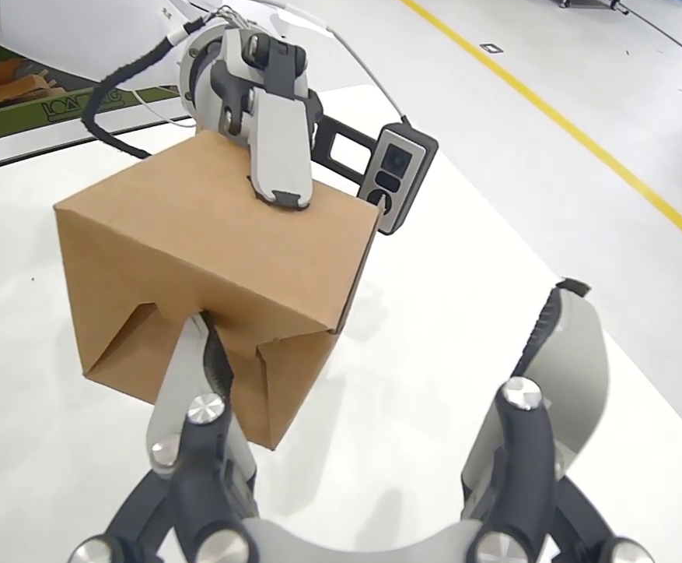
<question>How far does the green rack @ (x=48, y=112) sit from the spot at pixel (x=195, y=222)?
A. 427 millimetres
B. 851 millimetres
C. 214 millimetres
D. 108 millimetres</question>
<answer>B</answer>
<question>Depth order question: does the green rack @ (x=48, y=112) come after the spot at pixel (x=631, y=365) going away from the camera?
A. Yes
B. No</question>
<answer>A</answer>
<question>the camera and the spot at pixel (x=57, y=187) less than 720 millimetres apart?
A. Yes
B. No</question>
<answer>A</answer>
